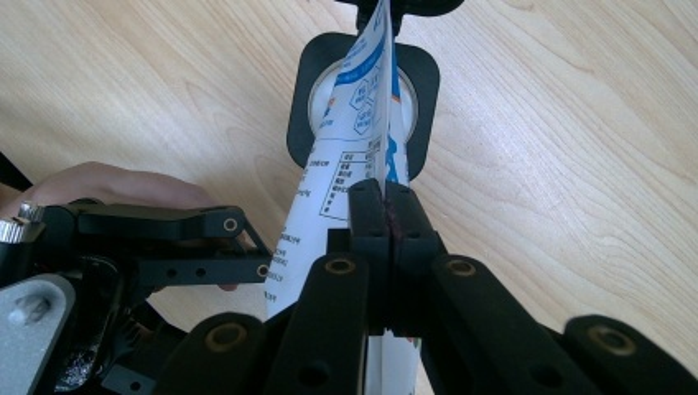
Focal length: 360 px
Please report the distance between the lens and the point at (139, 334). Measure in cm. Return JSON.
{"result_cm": 15.0}
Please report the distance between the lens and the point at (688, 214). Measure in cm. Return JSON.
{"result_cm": 26.7}
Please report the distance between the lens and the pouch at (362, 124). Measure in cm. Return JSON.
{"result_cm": 14.2}
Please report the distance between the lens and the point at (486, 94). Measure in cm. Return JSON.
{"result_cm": 26.5}
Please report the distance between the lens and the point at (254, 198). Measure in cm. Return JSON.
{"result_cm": 27.0}
